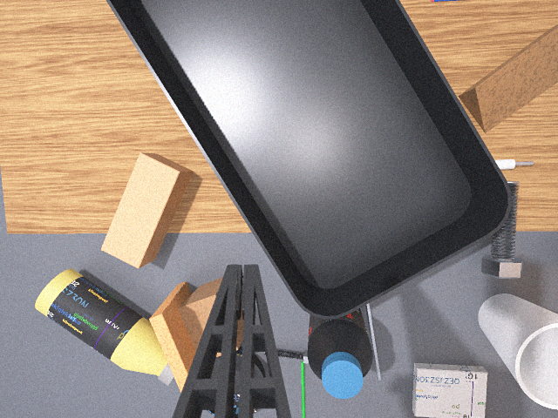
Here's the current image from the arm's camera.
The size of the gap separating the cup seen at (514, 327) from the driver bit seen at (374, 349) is 4.0 inches.
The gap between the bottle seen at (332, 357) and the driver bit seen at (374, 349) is 0.2 inches.
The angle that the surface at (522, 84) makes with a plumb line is 48 deg.
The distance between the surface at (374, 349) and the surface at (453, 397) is 3.5 inches.
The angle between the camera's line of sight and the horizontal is 81 deg.
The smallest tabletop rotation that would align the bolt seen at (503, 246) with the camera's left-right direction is 90 deg.
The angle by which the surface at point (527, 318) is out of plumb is 6 deg.
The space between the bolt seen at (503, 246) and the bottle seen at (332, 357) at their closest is 4.7 inches.
